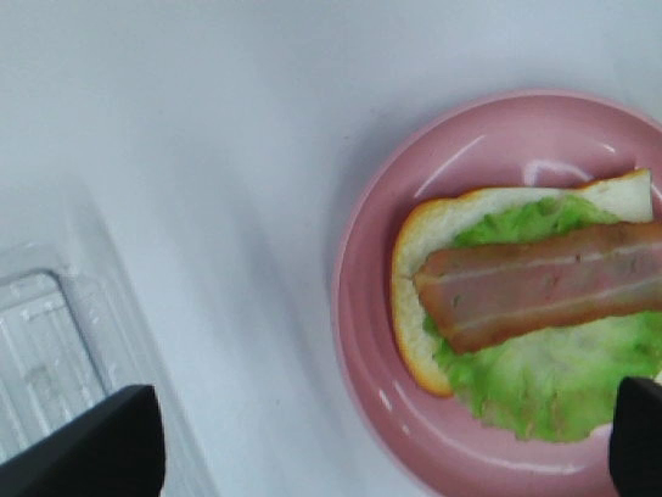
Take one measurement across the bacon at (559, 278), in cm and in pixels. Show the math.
Physical size ≈ 4.1 cm
Edges: (553, 236), (567, 324)
Apparent size = √((567 - 553)² + (324 - 236)²) = 89 px
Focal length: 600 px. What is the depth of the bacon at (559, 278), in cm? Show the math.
Depth = focal length × physical size / apparent size = 600 × 4.1 / 89 = 27.6 cm
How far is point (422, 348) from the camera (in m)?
0.28
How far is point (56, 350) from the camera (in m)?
0.28
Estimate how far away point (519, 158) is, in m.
0.30
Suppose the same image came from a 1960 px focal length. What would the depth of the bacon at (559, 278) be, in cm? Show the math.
Depth = focal length × physical size / apparent size = 1960 × 4.1 / 89 = 90.3 cm
